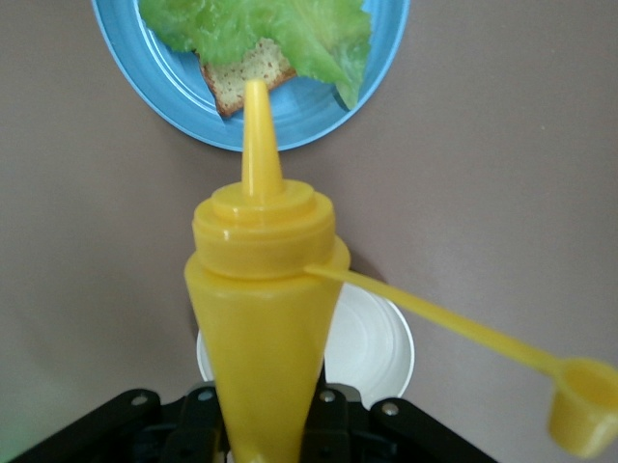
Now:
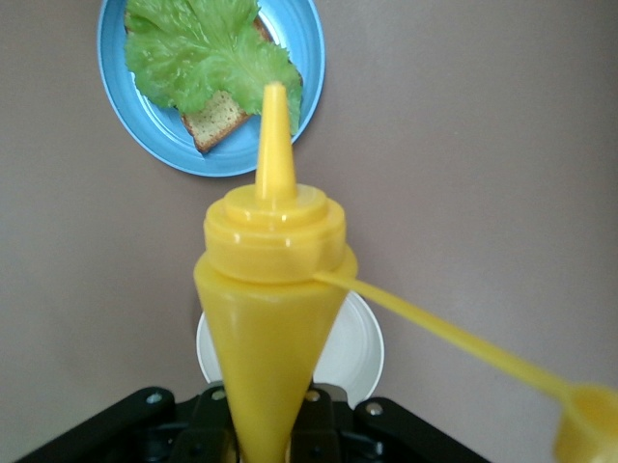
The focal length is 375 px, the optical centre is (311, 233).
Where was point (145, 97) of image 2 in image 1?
[150, 32]
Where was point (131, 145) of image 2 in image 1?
[131, 96]
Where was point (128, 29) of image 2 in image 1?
out of view
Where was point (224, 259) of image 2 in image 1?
moved
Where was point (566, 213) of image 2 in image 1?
out of view
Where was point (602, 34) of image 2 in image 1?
out of view
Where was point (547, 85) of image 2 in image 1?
out of view
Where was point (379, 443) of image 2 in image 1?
on the gripper
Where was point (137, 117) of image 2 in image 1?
[142, 59]
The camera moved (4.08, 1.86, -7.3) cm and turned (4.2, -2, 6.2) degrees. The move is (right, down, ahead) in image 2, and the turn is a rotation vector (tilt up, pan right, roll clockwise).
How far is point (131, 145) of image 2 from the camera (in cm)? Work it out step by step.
Match in image 1: (131, 96)
Lens distortion: small
Without the rotation = (131, 96) rotated by (-4.2, 2, -6.2) degrees = (139, 147)
Shift in x = 139 - 131 = 8 px, too small to triangulate
Estimated depth ≈ 36.0 cm
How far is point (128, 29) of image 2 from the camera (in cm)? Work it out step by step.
Match in image 1: out of view, so can't triangulate
Estimated depth ≈ 29.6 cm
